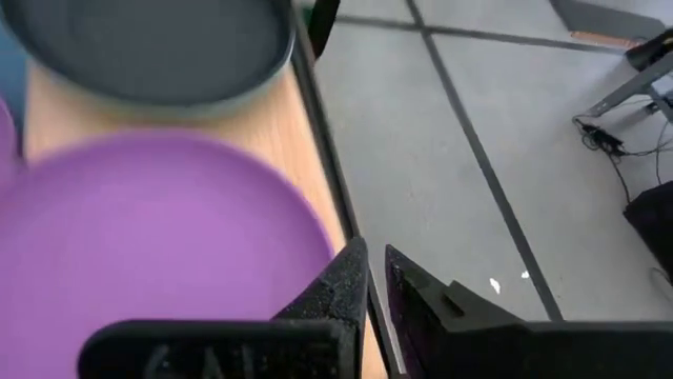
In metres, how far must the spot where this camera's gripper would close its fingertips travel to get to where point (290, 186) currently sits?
0.117

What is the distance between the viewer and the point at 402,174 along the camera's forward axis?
1417 mm

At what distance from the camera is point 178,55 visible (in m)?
0.264

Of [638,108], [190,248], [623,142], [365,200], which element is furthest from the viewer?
[638,108]

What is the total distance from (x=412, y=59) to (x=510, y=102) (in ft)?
1.983

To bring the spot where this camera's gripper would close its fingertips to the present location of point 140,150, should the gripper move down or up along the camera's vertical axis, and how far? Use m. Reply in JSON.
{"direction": "up", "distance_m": 0.045}

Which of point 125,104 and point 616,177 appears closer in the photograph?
point 125,104

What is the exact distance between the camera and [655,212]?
165.2cm

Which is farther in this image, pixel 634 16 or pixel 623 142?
pixel 634 16

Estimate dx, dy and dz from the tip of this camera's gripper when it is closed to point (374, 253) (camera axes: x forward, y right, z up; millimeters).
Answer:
(1112, 120, -198)

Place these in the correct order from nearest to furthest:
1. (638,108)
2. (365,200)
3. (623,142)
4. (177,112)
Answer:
(177,112)
(365,200)
(623,142)
(638,108)

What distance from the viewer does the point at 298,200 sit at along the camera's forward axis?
215mm

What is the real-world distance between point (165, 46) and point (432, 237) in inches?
47.54

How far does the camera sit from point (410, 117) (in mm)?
1577

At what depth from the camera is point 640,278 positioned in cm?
156.9

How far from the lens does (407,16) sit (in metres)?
1.939

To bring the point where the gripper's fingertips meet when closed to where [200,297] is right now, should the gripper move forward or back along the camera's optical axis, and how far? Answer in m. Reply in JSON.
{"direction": "forward", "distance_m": 0.081}

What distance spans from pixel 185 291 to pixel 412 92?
64.22 inches

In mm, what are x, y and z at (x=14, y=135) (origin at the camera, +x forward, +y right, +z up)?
(238, -228, 40)

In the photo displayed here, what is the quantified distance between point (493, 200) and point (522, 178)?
0.250m

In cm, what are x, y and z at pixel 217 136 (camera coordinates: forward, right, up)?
(25.6, -9.1, 4.2)

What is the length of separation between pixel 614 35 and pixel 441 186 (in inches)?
97.02

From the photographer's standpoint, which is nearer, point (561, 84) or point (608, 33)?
point (561, 84)

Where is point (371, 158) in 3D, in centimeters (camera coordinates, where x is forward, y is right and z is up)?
(140.5, 13.7, 14.0)

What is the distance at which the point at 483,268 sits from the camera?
1.330m

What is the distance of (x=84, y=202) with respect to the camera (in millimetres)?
192

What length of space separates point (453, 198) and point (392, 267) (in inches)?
56.53
